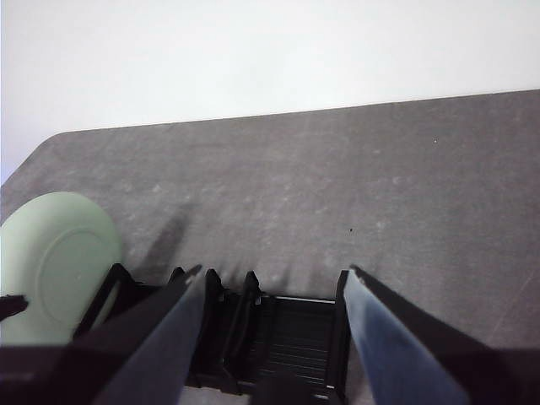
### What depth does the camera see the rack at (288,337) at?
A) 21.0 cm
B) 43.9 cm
B

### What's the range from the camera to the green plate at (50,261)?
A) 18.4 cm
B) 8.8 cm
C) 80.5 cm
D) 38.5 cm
D

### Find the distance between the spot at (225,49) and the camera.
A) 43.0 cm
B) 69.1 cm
B

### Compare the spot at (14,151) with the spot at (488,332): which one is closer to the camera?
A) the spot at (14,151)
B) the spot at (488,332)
B

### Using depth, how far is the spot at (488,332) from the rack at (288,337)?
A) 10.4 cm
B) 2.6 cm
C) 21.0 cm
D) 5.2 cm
C

